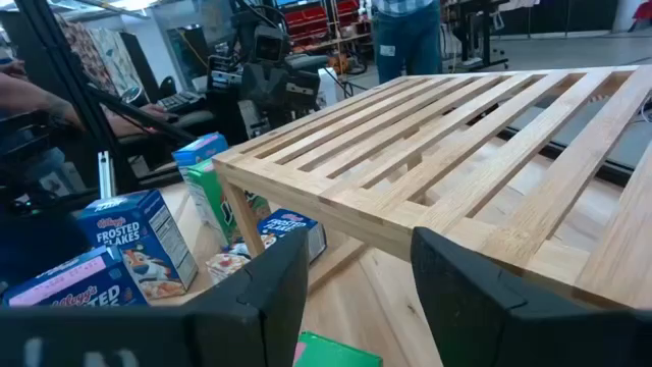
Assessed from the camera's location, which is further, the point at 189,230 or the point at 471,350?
the point at 189,230

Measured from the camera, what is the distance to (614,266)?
89 millimetres

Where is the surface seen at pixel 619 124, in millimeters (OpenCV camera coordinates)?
(142, -29, 159)

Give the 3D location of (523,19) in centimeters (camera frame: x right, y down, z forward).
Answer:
(247.0, -208.8, 412.6)

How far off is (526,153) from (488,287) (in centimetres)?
11.3

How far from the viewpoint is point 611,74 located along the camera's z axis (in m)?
0.23

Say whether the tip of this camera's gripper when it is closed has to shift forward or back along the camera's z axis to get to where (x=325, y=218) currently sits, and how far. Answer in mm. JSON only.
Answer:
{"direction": "forward", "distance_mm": 50}

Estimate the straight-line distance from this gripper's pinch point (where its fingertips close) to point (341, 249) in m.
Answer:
0.26

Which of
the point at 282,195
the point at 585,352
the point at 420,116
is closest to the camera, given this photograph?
the point at 585,352

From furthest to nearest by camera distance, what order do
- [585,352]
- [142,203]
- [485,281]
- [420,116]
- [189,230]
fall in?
[189,230] → [142,203] → [420,116] → [485,281] → [585,352]

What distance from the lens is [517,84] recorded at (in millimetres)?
257

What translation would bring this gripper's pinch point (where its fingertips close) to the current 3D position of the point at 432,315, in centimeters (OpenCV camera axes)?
(1.8, 1.7, -2.1)

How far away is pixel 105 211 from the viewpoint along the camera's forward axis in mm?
314

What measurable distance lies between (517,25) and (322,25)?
98.42 inches

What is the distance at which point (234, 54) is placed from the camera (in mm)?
556

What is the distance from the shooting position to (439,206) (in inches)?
5.05

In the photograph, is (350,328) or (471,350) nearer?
(471,350)

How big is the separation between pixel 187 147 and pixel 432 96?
0.936ft

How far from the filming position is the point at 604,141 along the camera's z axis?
0.15 meters

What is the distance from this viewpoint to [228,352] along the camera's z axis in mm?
44

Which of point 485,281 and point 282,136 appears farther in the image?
point 282,136

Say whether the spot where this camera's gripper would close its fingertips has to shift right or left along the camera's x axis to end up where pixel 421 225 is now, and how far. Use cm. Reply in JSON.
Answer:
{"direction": "right", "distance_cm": 2.3}

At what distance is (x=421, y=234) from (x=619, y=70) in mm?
240

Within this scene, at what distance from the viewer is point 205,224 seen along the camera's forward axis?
465 millimetres

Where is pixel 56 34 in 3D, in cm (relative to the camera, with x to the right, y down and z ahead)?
(-47.7, -26.5, 57.3)

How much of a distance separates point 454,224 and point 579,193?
5.0 centimetres

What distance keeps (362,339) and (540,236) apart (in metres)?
0.19
